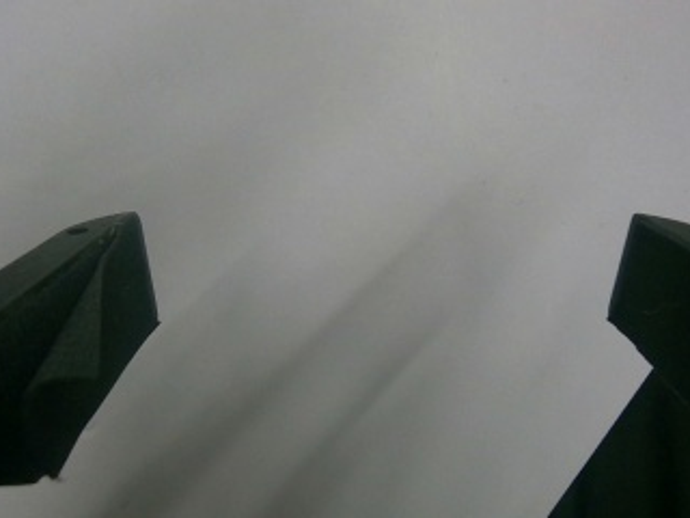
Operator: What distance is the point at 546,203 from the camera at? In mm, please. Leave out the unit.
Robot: 146
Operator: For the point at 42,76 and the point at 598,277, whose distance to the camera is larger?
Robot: point at 598,277
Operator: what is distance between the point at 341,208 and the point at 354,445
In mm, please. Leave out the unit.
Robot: 66
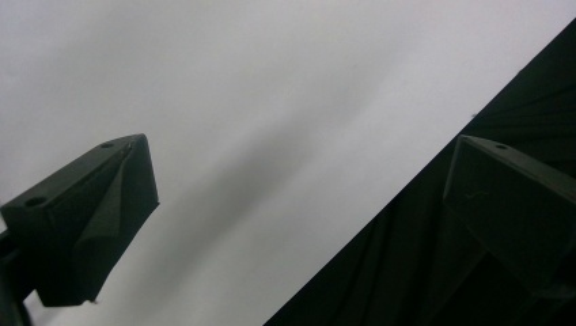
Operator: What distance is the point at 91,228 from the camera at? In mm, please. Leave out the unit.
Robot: 62
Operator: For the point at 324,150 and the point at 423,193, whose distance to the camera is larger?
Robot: point at 423,193
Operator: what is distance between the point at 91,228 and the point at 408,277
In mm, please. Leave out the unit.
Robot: 228
